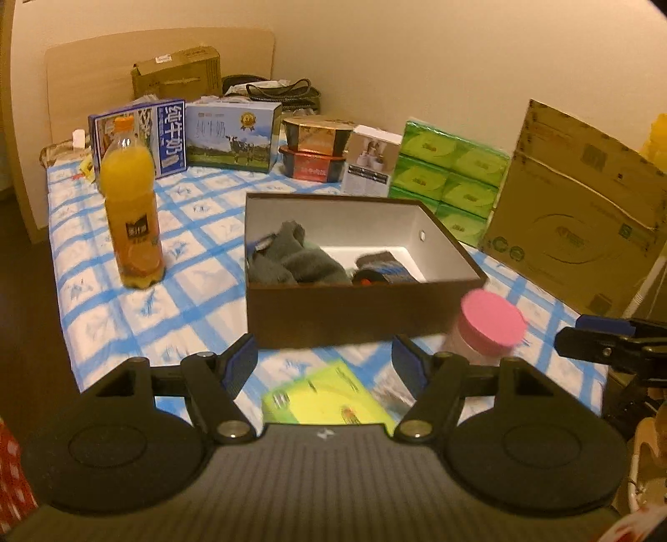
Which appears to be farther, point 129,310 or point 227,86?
point 227,86

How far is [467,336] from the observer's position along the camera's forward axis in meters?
0.321

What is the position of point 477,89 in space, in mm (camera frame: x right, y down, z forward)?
(605, -693, 982)

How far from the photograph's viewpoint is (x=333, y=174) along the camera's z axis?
879mm

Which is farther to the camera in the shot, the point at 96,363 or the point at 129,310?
the point at 129,310

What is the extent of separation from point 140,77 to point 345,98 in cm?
101.5

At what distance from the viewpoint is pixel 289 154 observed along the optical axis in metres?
0.856

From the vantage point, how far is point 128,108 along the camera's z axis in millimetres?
622

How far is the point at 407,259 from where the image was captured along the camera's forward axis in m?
0.632

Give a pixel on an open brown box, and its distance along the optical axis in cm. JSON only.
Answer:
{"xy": [367, 308], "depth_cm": 38.5}

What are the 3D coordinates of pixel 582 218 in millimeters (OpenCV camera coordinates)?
(554, -97, 492)

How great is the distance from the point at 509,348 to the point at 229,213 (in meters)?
0.609

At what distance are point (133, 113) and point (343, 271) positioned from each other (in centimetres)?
69.3

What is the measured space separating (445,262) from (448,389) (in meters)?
0.481

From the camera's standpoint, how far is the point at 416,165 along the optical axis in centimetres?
69.8

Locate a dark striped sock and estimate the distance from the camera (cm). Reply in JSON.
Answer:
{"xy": [385, 267], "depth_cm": 54.3}

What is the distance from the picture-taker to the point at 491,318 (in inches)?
12.67

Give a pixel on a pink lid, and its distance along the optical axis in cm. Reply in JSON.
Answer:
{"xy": [492, 319], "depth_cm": 32.2}

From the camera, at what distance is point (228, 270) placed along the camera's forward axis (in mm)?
523

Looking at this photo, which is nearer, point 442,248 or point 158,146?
point 442,248
